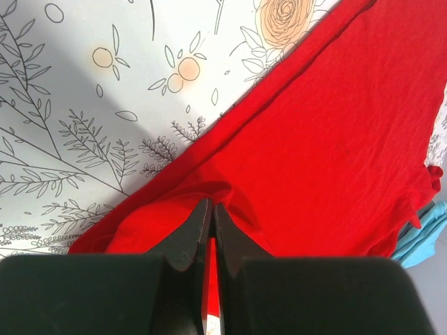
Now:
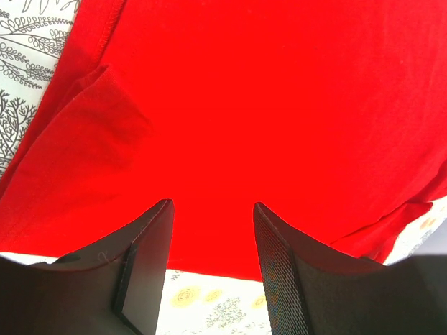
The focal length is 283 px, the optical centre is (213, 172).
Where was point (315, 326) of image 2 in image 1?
on the gripper
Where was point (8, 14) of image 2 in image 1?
[40, 237]
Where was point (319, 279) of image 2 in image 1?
on the gripper
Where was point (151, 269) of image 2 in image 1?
on the gripper
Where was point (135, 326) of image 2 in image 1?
on the gripper
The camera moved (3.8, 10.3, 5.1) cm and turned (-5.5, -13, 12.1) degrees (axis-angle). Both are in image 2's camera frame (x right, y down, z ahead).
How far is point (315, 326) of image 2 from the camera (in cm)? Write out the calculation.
In image 1: it moves with the camera, so can't triangulate
Estimated depth ≈ 6.1 cm
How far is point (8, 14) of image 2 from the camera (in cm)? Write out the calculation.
In image 1: (40, 237)
Lens distortion: small
Corrected for the turn = (40, 237) rotated by (5.5, 13, -12.1) degrees = (133, 229)
Shift in y = 229 - 14 = 215 px
Pixels from centre = 229 - 172 = 57 px
Depth = (focal length · move down - pixels from centre · move ahead) / shift = (283 · 10.3 - 57 · 5.1) / 215 = (2914.9 - 290.7) / 215 = 2624.2 / 215 = 12.2 cm
